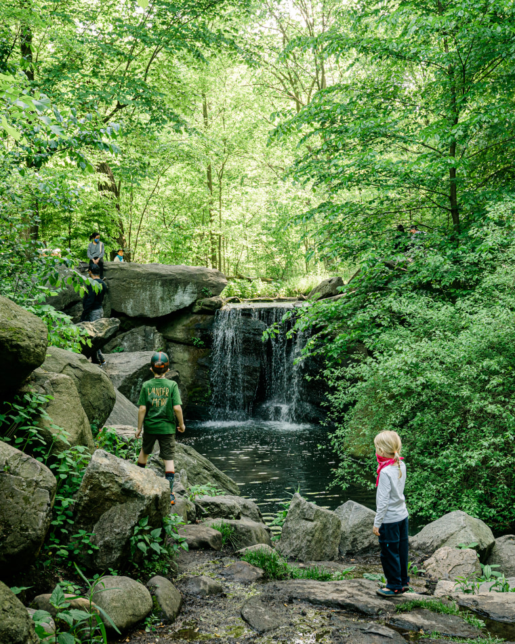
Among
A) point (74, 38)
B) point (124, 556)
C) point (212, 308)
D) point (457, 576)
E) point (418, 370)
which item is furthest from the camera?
point (212, 308)

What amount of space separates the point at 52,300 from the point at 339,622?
14154 millimetres

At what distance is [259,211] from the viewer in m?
22.4

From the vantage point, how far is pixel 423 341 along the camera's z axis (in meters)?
7.30

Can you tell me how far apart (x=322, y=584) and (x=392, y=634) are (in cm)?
98

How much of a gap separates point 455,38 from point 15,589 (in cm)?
1012

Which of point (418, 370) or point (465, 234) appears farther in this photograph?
point (465, 234)

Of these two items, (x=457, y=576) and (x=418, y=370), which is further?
(x=418, y=370)

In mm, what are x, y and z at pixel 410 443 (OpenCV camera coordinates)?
(2442, 1944, 7613)

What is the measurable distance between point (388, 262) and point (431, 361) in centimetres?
327

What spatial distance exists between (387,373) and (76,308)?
453 inches

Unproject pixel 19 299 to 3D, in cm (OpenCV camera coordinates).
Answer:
(-319, -29, 637)

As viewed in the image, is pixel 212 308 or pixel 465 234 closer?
pixel 465 234

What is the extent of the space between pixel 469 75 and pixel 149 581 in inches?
403

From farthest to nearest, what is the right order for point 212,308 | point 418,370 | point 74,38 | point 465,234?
point 212,308 → point 74,38 → point 465,234 → point 418,370

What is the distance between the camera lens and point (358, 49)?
31.8 feet

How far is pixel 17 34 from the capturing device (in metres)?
12.4

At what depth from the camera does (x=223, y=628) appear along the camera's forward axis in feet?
11.0

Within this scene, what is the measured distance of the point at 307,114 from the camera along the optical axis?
10.3m

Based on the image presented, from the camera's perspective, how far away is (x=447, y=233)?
992cm

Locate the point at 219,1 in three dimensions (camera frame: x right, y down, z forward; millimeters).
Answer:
(-984, -8229, 12242)

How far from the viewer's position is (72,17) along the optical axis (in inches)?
468

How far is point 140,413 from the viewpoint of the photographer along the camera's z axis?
5324mm
